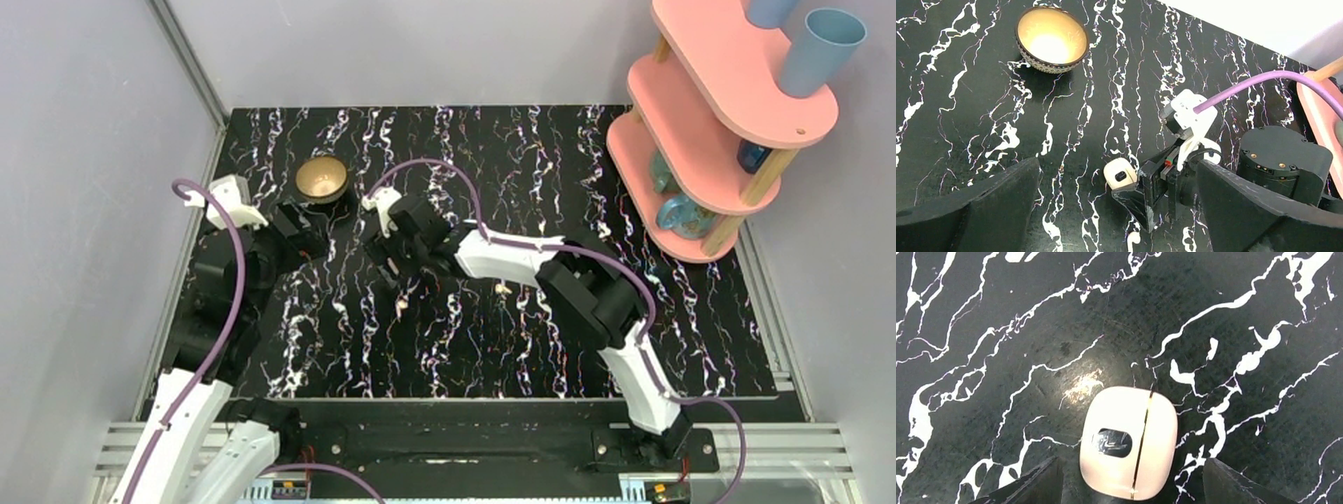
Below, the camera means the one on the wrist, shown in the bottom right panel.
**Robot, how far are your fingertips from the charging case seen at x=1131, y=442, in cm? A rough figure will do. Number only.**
1

